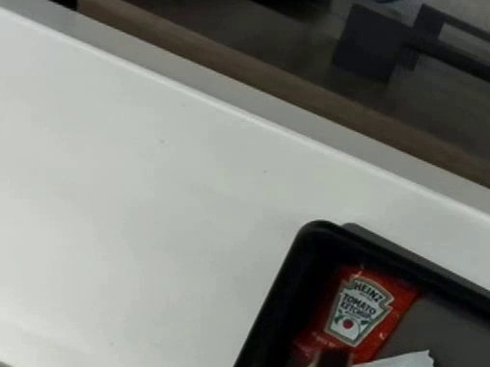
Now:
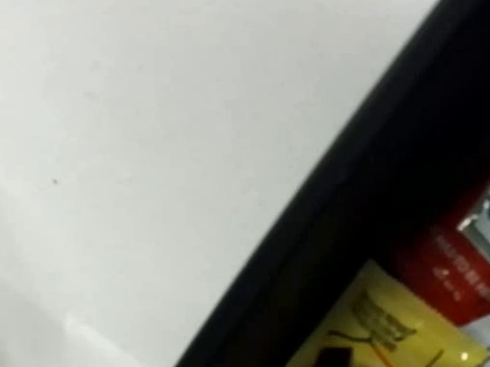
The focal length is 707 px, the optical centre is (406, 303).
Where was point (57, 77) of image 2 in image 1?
[101, 290]
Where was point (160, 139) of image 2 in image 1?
[163, 309]
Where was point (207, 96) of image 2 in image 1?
[182, 285]
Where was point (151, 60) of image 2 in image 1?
[149, 274]
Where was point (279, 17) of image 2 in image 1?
[208, 245]
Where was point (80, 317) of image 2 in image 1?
out of view
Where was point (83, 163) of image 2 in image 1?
[125, 328]
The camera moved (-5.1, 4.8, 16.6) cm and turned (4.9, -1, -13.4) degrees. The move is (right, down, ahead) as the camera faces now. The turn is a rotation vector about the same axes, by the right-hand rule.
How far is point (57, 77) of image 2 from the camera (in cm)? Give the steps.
Same point in image 1: (101, 290)
Lens distortion: small
With the camera's turn undone = (101, 290) rotated by (-4.9, 1, 13.4) degrees = (120, 282)
Shift in y = 282 - 77 = 205 px
Pixels from centre = 282 - 303 = -21 px
Depth = (focal length * move down - pixels from centre * move ahead) / shift = (707 * 4.8 - (-21) * 16.6) / 205 = (3393.6 - (-348.6)) / 205 = 3742.2 / 205 = 18.3 cm
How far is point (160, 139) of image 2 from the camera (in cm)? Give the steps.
Same point in image 1: (163, 309)
Lens distortion: small
With the camera's turn undone = (163, 309) rotated by (-4.9, 1, 13.4) degrees = (175, 314)
Shift in y = 314 - 139 = 175 px
Pixels from centre = 314 - 303 = 11 px
Depth = (focal length * move down - pixels from centre * move ahead) / shift = (707 * 4.8 - 11 * 16.6) / 175 = (3393.6 - 182.6) / 175 = 3211 / 175 = 18.3 cm
